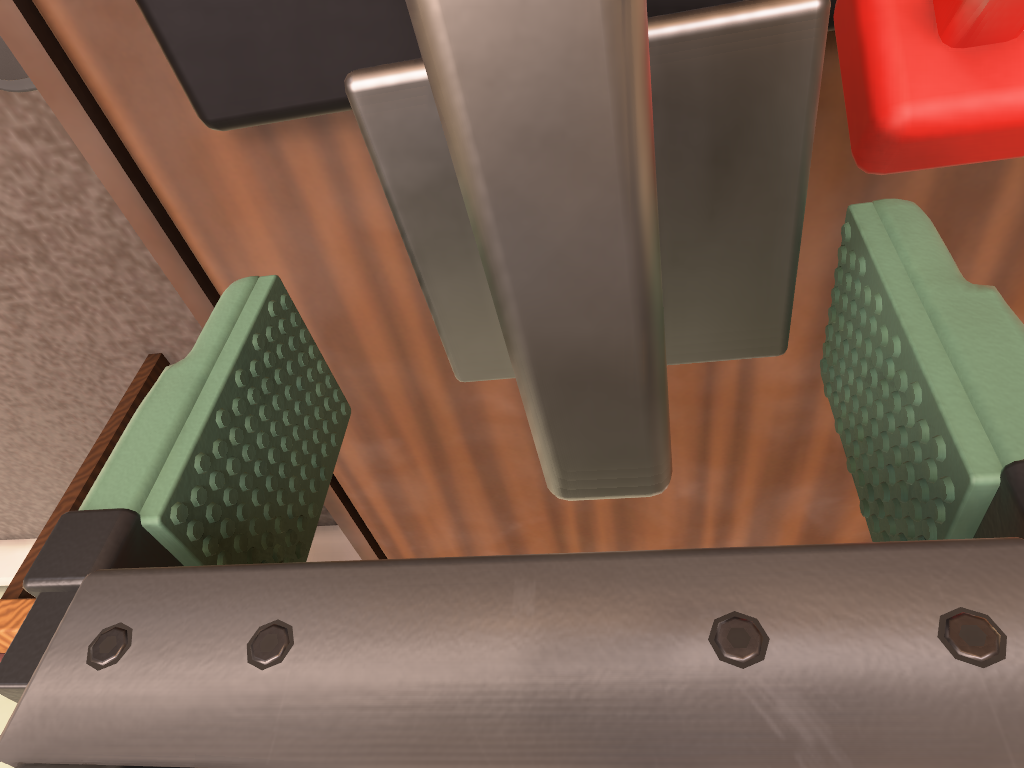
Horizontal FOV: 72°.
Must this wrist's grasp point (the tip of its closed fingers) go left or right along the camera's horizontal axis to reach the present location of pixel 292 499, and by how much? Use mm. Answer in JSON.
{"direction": "left", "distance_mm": 47}

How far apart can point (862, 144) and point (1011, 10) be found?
26mm

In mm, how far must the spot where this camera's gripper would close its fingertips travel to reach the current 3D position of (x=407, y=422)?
182

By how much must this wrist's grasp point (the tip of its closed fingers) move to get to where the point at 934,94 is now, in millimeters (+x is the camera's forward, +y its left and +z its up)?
(-23, -56, 33)

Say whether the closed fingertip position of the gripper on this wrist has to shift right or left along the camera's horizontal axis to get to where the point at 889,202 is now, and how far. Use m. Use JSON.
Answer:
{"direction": "right", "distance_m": 0.048}

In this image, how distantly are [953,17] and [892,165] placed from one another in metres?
0.023

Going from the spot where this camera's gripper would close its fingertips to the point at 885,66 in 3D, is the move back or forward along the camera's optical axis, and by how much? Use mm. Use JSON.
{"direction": "back", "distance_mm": 20}

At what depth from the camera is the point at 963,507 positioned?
3.00 inches

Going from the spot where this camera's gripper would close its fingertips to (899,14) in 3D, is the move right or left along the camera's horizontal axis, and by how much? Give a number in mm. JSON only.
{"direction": "right", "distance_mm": 52}

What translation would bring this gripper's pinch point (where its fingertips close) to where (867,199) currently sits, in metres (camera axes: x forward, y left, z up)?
(0.079, -0.097, 0.044)

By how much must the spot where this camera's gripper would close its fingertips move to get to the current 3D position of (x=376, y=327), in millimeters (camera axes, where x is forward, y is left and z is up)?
(132, 59, 10)

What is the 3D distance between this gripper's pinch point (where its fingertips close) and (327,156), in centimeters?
11.8

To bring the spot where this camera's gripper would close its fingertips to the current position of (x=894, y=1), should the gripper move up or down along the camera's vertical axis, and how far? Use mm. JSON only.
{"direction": "up", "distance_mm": 49}

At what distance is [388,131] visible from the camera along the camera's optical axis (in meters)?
0.095

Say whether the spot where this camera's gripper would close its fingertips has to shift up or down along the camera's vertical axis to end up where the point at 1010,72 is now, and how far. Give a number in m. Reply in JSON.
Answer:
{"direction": "up", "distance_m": 0.036}

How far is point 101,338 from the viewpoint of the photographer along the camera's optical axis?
1.377 metres

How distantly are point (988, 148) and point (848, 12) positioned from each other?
32 millimetres

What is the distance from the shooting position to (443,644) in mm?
64

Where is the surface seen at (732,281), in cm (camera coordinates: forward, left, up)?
(11.0, -3.4, 1.6)

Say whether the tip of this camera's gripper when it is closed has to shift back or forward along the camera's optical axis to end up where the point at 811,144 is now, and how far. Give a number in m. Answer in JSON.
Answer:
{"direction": "back", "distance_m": 0.038}
